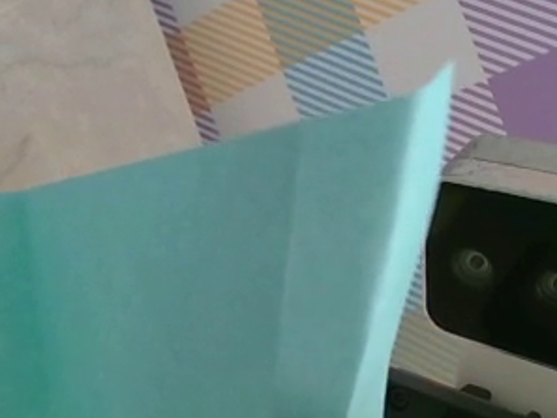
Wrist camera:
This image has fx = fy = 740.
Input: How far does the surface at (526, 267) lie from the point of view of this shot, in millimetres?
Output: Around 151 millimetres.
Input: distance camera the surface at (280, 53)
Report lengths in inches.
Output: Maybe 29.7 inches.
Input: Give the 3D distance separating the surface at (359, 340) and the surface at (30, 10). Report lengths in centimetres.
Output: About 52.2 centimetres.
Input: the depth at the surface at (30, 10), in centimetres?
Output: 54.1 centimetres, roughly.
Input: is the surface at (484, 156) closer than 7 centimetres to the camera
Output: no
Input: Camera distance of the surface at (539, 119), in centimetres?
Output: About 66.8 centimetres.
